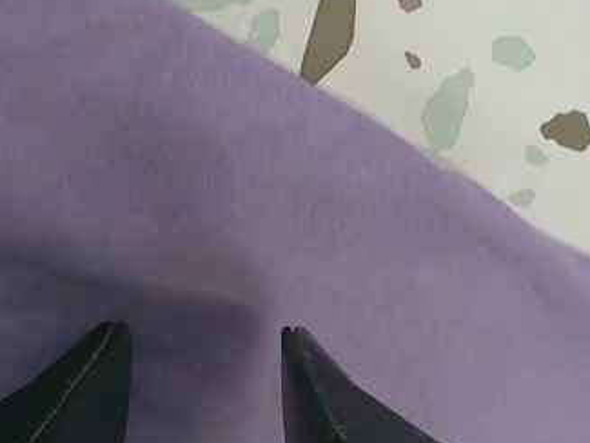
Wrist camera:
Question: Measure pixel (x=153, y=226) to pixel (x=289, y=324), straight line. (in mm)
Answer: 44 millimetres

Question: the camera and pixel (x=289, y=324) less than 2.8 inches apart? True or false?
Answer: False

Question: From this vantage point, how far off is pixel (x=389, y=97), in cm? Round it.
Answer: 17 centimetres

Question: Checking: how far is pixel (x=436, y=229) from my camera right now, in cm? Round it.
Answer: 18 centimetres

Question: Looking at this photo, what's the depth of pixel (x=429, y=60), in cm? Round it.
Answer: 17 centimetres

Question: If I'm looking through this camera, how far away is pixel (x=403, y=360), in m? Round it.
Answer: 0.19 metres

